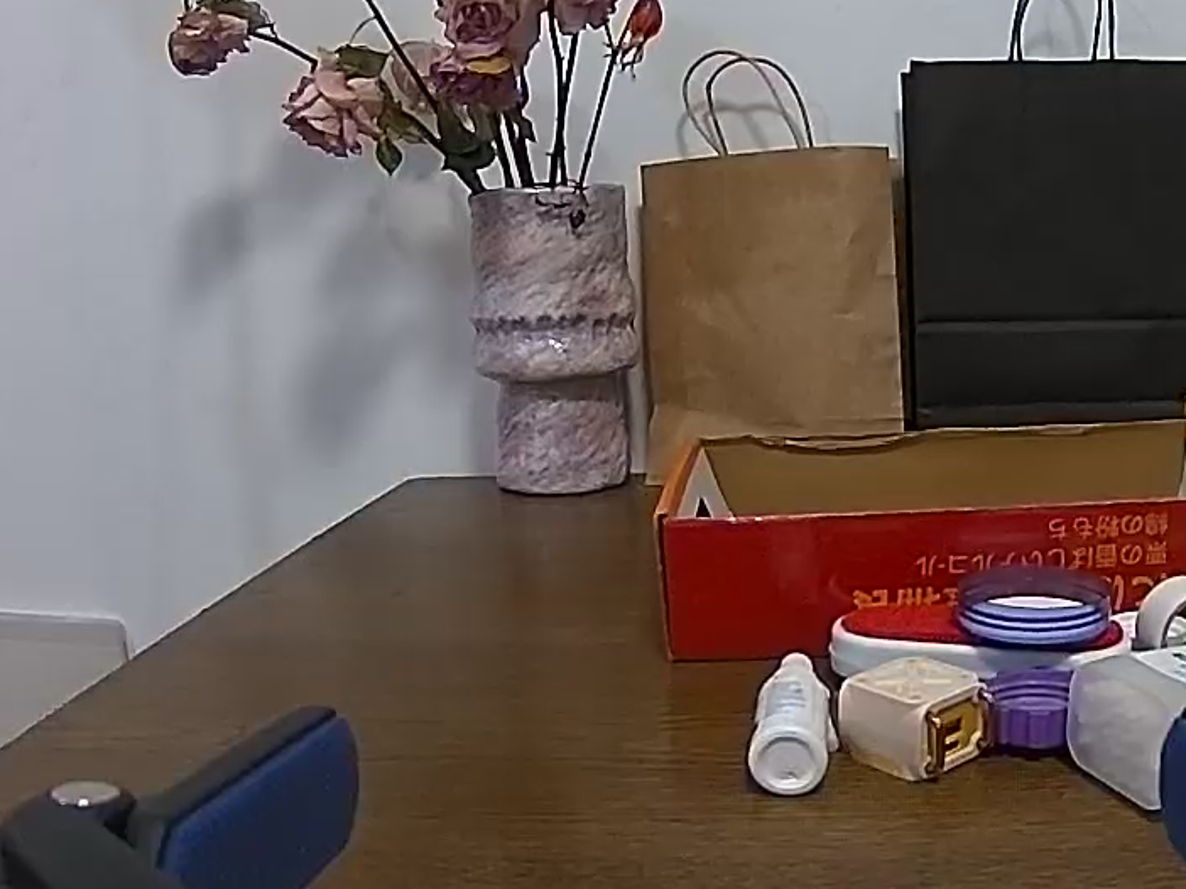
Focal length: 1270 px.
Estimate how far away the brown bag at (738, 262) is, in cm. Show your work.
Actual size ≈ 21.0 cm
Edge pixels: (642, 265), (895, 258)
Apparent size = sqrt((895 - 642)^2 + (265 - 258)^2) = 253 px
Distance from the camera = focal length * actual size / apparent size = 1270 * 21.0 / 253 = 105.4 cm
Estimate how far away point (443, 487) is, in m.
1.035
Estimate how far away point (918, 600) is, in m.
0.592
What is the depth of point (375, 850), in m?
0.412
